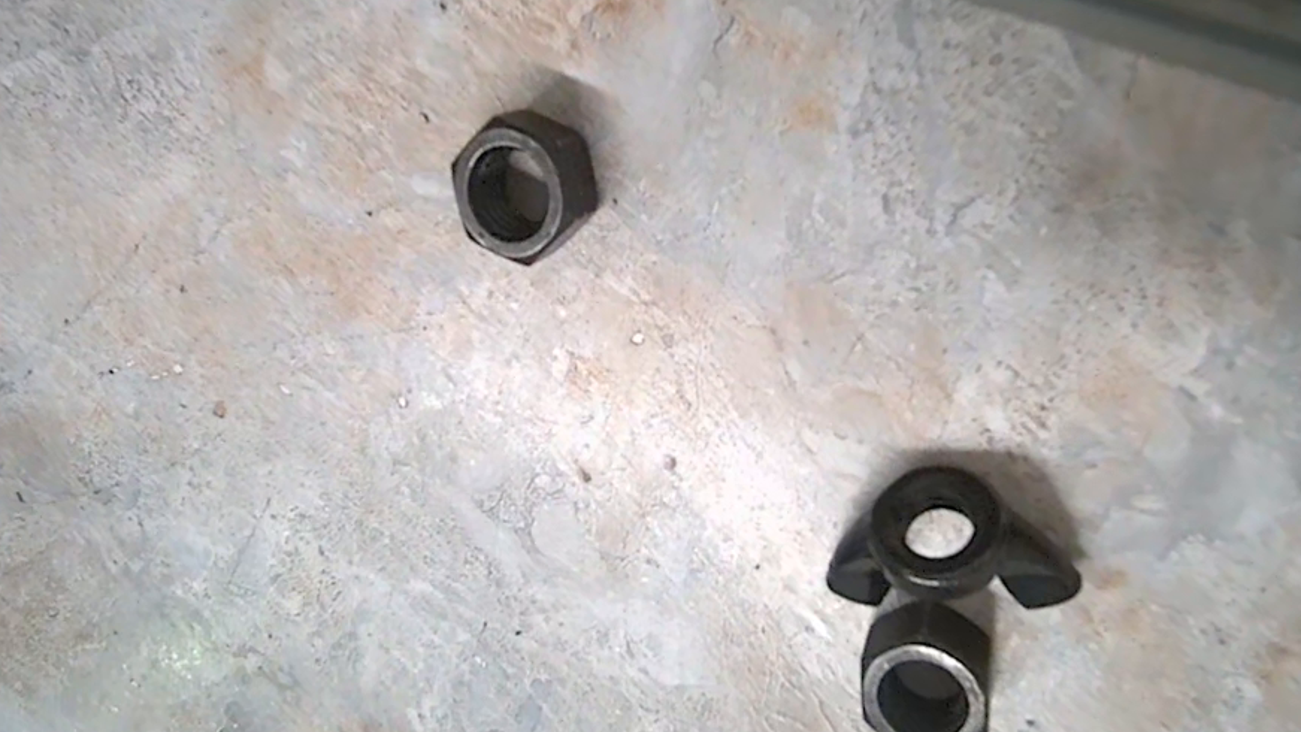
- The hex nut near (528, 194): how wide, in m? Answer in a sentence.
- The breadth of the hex nut near (528, 194) is about 0.024 m.
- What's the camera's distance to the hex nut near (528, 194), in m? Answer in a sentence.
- Measured from the camera, the hex nut near (528, 194) is 0.171 m away.
